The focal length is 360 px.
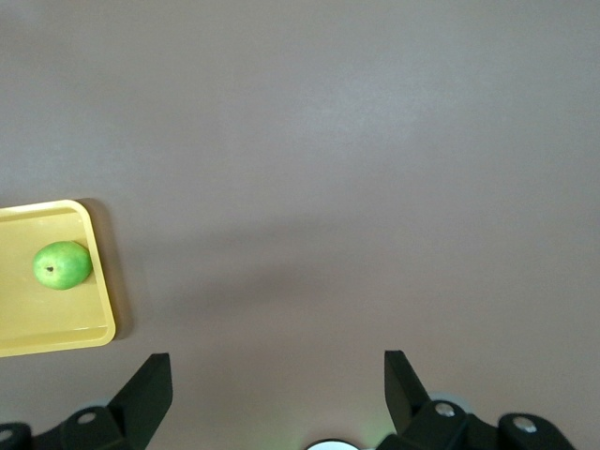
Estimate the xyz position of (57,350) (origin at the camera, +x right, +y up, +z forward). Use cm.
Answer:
(-43.6, -22.0, 64.0)

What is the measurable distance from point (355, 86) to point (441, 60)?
133mm

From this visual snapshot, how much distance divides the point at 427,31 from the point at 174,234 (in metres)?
0.52

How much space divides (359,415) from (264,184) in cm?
45.9

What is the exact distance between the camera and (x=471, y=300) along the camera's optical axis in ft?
2.02

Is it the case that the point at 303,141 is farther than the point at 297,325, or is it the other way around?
the point at 297,325

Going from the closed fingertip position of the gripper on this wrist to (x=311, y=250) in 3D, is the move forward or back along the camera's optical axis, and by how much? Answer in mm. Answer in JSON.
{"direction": "forward", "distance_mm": 449}

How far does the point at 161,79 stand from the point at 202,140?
4.47 inches

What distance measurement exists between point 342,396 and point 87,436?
2.087 feet

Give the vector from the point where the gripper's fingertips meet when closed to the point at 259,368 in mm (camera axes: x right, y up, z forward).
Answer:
(-68, -201, 498)

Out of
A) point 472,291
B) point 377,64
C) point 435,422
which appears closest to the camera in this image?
point 435,422

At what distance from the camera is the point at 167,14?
0.55 meters

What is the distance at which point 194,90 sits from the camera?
572 mm

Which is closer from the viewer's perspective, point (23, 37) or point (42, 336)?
point (23, 37)

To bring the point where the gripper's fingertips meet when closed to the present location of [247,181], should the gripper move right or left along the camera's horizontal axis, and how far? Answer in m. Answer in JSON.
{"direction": "left", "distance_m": 0.080}

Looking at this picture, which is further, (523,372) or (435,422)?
(523,372)

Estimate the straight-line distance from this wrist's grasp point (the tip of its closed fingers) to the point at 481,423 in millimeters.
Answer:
86

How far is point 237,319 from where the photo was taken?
64.5 centimetres

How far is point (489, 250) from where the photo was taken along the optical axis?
23.47 inches

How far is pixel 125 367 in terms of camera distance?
0.68m

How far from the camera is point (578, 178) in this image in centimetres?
56.6

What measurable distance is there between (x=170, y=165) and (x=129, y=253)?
0.17 metres

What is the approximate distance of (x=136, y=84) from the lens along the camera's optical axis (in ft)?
1.89

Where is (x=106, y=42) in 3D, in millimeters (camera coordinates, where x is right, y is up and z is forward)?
(-309, 289, 565)

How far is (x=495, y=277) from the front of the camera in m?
0.60

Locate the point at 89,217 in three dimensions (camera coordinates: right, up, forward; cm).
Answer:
(-35.0, 1.6, 59.3)

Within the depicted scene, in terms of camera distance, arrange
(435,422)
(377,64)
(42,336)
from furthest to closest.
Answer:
1. (42,336)
2. (377,64)
3. (435,422)
